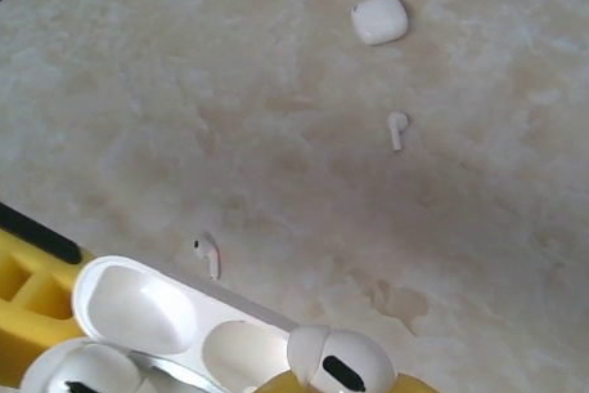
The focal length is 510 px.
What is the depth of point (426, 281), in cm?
35.2
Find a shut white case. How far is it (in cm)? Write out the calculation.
Location: (380, 19)
Edges: (355, 28), (405, 11)
Apparent span = sqrt((405 - 355)**2 + (28 - 11)**2) = 53 px
Real span ~ 4.5 cm
Depth = focal length * real span / apparent span = 510 * 4.5 / 53 = 43.3 cm
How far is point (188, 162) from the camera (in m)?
0.413
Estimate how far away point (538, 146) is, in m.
0.386
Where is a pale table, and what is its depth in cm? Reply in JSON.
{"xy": [551, 160], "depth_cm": 37.9}
